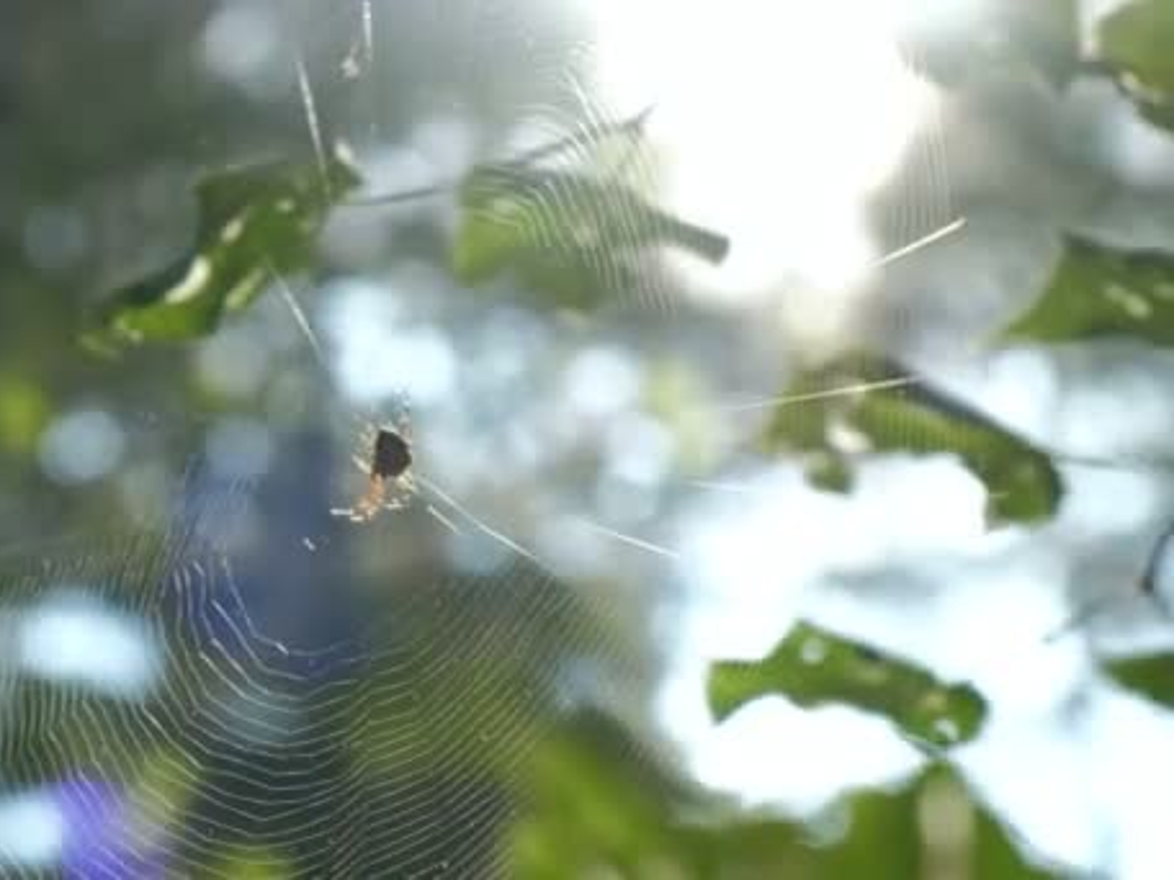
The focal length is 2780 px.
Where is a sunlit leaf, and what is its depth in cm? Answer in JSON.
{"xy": [907, 425], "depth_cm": 46.7}
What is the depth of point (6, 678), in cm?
59.2
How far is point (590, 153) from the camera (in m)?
0.517
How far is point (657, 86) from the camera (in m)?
0.530
